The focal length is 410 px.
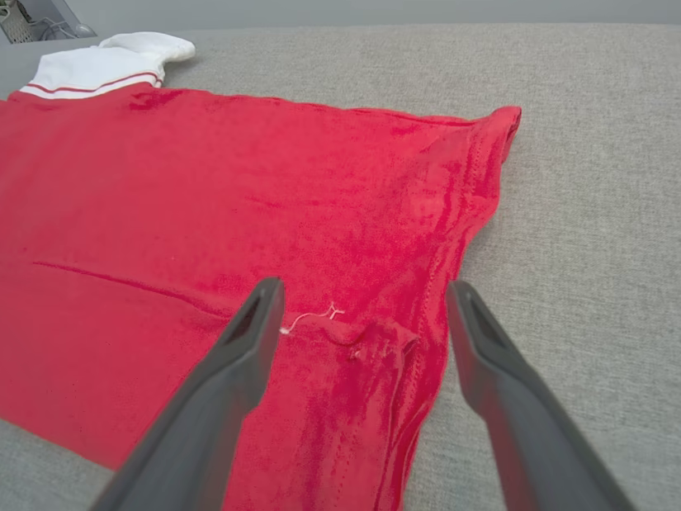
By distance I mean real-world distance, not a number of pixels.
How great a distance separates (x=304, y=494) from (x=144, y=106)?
0.298 metres

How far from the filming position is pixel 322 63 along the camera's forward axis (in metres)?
0.325

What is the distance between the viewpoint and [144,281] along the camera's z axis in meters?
0.228

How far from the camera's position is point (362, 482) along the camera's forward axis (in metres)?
0.149

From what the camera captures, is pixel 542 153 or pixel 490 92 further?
pixel 490 92

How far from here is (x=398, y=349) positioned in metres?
0.163

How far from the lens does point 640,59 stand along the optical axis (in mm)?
267

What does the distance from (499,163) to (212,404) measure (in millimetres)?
181

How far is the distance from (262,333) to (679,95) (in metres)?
0.297

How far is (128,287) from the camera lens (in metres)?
0.228

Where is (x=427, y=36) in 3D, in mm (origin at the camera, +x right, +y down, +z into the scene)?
(72, -182, 332)

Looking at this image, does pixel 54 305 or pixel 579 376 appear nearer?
pixel 579 376

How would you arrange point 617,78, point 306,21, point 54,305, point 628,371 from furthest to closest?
point 306,21 > point 617,78 > point 54,305 > point 628,371

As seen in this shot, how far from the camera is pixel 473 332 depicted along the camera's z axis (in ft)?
0.282

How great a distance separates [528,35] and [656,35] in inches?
3.59

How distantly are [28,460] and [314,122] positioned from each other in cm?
24.3

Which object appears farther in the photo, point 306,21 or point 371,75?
point 306,21

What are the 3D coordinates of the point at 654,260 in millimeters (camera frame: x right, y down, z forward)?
(146, 2, 183)

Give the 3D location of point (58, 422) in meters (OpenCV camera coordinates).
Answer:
(-0.140, 0.083, 0.200)

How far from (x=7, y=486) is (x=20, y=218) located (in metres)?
0.175

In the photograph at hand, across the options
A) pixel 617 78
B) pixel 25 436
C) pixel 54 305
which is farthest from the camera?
pixel 617 78

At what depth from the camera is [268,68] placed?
0.332m

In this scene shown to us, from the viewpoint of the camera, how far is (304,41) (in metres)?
0.360
